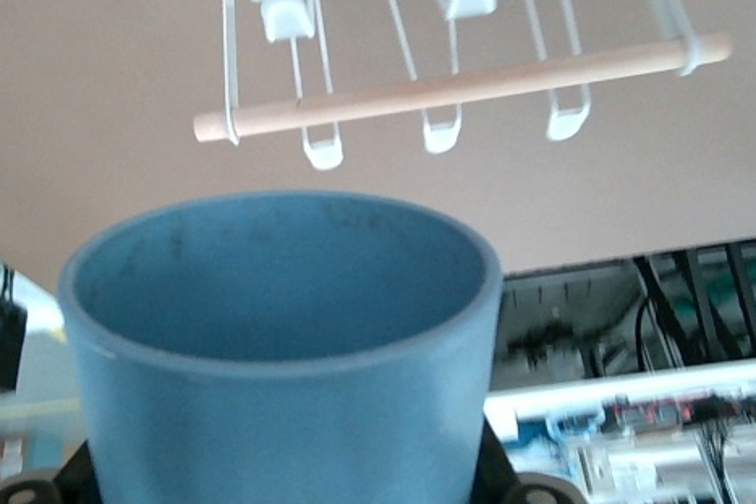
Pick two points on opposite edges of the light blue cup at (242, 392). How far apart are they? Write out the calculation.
Real size ≈ 6.3 cm
Opposite edges: (81, 392), (484, 392)
Size in pixels = 484 - 81 = 403 px
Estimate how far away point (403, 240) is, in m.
0.13
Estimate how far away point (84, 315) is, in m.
0.09
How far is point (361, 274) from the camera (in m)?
0.14
